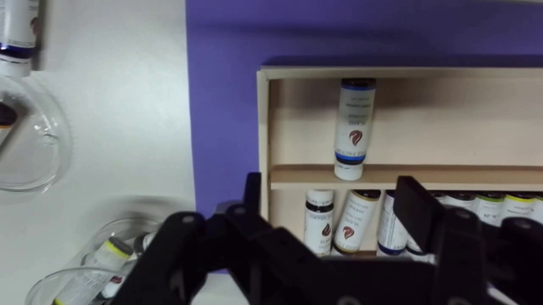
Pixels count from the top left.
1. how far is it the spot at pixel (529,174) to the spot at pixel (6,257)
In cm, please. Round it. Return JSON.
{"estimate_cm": 48}
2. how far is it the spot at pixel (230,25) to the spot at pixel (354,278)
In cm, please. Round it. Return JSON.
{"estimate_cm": 19}
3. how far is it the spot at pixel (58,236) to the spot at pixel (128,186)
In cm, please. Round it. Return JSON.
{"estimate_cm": 9}
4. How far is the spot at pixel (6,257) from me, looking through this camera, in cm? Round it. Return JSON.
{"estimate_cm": 31}
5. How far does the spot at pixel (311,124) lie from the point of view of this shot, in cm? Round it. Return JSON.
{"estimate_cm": 25}
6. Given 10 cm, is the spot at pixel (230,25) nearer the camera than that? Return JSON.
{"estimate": false}
